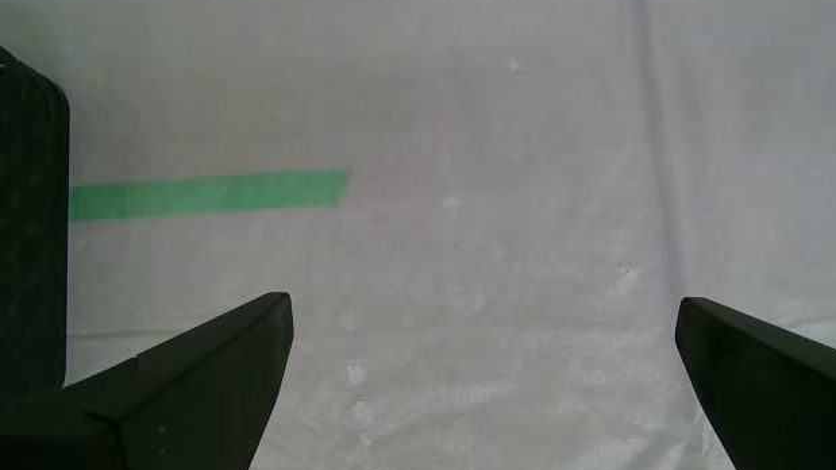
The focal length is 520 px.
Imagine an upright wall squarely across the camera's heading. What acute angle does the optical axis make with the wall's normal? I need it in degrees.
83 degrees.

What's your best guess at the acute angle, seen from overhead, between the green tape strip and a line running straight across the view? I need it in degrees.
3 degrees.

